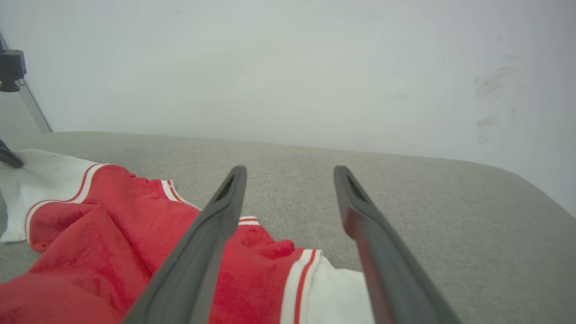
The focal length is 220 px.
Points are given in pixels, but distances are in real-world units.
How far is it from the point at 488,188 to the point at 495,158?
328 mm

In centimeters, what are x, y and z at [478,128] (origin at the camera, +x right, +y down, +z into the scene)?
(46.1, -7.3, 51.1)

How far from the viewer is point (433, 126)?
0.530m

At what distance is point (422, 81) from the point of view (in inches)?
19.16

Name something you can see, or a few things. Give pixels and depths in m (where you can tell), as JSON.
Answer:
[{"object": "garment", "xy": [112, 225]}, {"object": "pale wall", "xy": [288, 67], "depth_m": 0.528}]

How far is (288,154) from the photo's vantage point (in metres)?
0.393

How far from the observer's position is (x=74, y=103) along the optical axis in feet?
2.340

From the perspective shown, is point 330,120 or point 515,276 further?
point 330,120

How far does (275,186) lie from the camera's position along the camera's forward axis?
30.0cm

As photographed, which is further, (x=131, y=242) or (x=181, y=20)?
(x=181, y=20)

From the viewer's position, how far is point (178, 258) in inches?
2.48

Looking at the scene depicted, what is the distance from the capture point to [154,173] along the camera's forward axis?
0.327 m

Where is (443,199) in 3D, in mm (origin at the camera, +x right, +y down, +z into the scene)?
(209, 53, 286)

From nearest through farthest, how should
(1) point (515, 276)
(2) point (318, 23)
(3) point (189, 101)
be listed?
1. (1) point (515, 276)
2. (2) point (318, 23)
3. (3) point (189, 101)

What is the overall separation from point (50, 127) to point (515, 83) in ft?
4.742

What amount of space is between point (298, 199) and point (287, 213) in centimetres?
2.8

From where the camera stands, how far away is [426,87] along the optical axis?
1.613 feet

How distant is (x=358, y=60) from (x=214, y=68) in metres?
0.357
